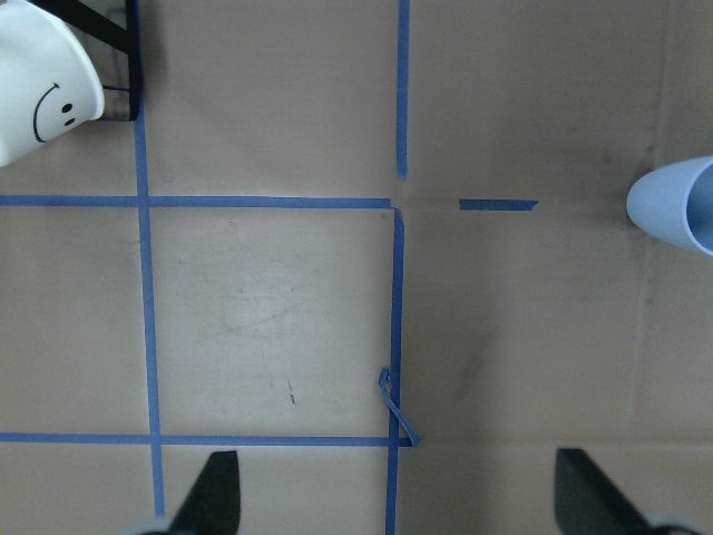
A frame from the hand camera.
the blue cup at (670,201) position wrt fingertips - 9 in to the right, 3 in up and 10 in forward
